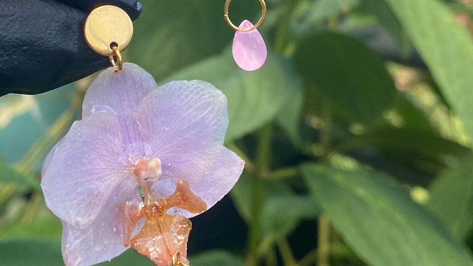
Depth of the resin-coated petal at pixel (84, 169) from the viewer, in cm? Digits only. 20
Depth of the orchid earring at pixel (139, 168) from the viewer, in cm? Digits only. 20
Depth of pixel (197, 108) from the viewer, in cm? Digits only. 20
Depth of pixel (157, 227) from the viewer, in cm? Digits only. 20
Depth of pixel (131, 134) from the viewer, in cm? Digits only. 20
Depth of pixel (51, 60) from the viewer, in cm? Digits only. 20
